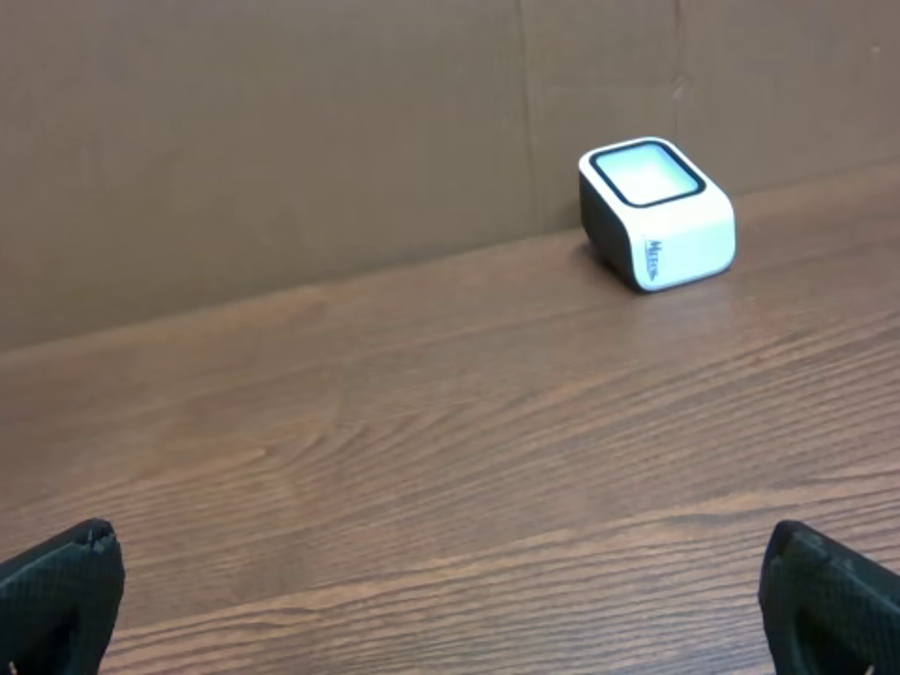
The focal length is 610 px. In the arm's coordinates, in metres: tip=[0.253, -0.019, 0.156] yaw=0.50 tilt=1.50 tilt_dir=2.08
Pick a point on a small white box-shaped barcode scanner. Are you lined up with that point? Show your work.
Small white box-shaped barcode scanner: pixel (657, 209)
Spot straight below the gripper: below the picture
Error right in the picture ~ 0.159 m
Error up in the picture ~ 0.394 m
Picture right, in the arm's axes = (cos(yaw), sin(yaw)) = (cos(0.50), sin(0.50)) = (0.878, 0.479)
Picture up, in the arm's axes = (-sin(yaw), cos(yaw)) = (-0.479, 0.878)
Move = error right * picture right + error up * picture up = 0.159 * (0.878, 0.479) + 0.394 * (-0.479, 0.878) = (-0.049, 0.422) m
New position = tip + move = (0.253, -0.019) + (-0.049, 0.422) = (0.204, 0.403) m
Distance to move = sqrt((-0.049)**2 + 0.422**2) = 0.425 m
Lined up (within 0.02 m)? 0.425 >= 0.02, so no
